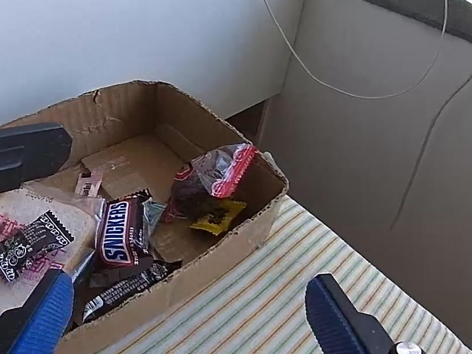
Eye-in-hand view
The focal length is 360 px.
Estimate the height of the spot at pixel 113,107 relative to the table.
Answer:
Its height is 40 mm.
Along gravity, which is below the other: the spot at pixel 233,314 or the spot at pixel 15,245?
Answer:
The spot at pixel 233,314 is lower.
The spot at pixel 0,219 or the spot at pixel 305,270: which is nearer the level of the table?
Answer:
It's the spot at pixel 305,270.
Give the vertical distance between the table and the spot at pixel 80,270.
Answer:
It's 37 mm up.
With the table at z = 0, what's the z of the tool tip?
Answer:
I'd estimate 104 mm.
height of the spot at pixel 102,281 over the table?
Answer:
Its height is 34 mm.
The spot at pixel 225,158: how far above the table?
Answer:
Its height is 59 mm.
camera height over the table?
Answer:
The camera is at 223 mm.
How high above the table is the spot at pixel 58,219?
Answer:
It's 44 mm up.
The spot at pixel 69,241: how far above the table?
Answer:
Its height is 43 mm.
